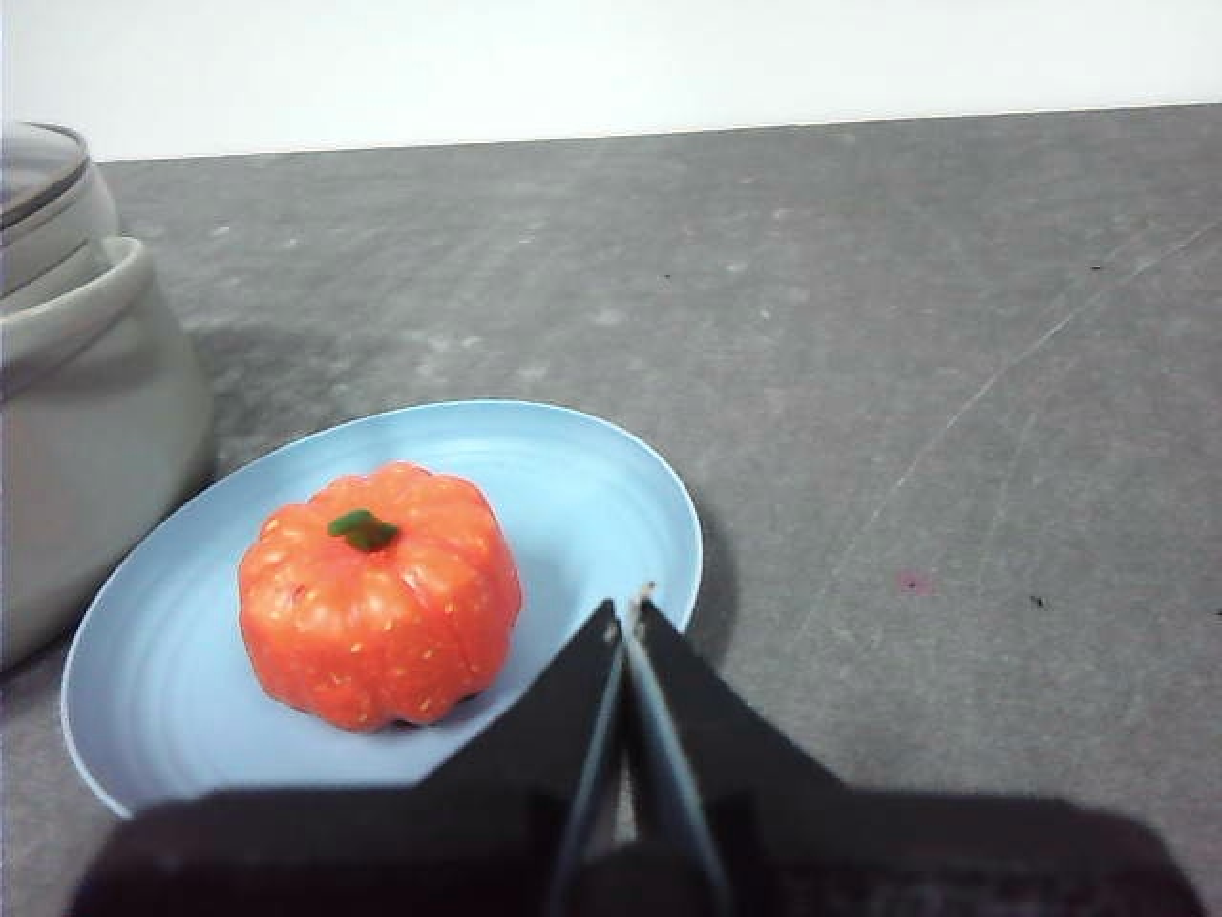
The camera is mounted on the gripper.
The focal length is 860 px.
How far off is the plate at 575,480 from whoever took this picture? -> 33.6 centimeters
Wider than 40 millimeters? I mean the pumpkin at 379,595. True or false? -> true
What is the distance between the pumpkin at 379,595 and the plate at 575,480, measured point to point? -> 12.2 centimeters
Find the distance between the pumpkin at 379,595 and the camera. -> 22.6 centimeters
